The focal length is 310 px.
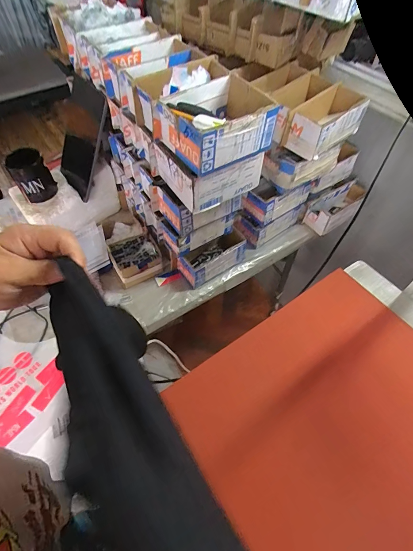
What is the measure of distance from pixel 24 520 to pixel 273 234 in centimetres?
74.3

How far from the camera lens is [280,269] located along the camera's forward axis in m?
1.235

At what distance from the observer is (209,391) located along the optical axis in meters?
0.483

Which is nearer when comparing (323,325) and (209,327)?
(323,325)

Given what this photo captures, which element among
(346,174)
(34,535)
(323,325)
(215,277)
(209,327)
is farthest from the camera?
(209,327)

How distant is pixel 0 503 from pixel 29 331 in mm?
525

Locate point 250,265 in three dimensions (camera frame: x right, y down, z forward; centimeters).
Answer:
(11.4, -2.5, 80.9)

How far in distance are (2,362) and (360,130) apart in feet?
3.324

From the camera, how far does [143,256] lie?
788 mm

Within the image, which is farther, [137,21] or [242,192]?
[137,21]

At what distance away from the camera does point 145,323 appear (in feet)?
2.315

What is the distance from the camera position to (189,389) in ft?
1.580

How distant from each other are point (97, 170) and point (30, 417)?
576 millimetres

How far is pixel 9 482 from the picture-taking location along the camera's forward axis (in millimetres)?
245

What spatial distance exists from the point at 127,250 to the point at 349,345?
21.45 inches

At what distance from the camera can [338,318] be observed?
0.554 meters

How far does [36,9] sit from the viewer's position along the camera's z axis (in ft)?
4.734

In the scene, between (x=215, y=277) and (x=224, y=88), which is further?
(x=215, y=277)

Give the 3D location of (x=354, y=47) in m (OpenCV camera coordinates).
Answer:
(0.368, -0.567, 0.773)

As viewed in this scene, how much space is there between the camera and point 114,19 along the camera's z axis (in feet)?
2.114

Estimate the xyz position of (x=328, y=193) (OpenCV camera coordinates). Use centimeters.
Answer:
(32.9, -21.9, 83.7)

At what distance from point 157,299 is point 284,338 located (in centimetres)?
32.6

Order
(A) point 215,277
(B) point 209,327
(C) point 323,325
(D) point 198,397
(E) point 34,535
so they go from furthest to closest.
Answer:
1. (B) point 209,327
2. (A) point 215,277
3. (C) point 323,325
4. (D) point 198,397
5. (E) point 34,535
